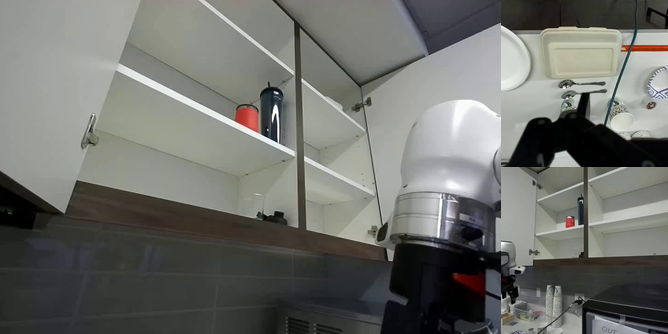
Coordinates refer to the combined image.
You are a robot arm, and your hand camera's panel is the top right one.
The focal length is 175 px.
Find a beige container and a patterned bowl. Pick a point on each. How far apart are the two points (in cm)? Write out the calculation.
Beige container: at (582, 53), depth ≈ 47.4 cm
Patterned bowl: at (665, 81), depth ≈ 68.4 cm
Gap in the image plane ≈ 30.8 cm
Depth gap = 68.4 − 47.4 = 21.0 cm
Distance = √(gap in the image plane² + depth gap²) = √(30.8² + 21.0²) = 37.3 cm
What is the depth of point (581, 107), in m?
0.129
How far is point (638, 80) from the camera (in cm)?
66.5
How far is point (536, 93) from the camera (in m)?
0.605
